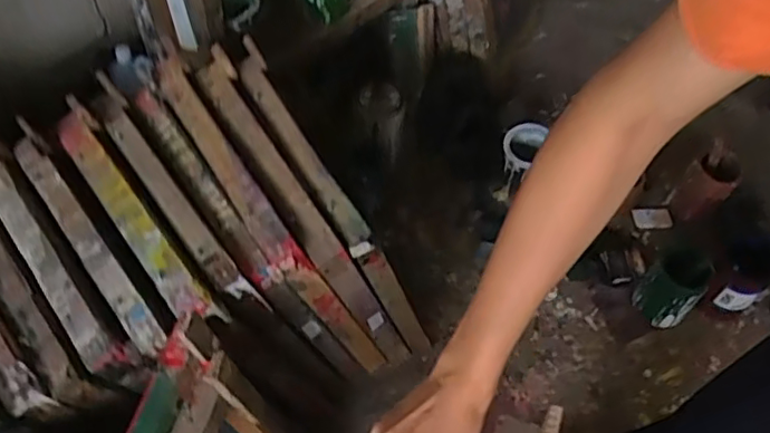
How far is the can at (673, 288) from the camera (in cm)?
121.3
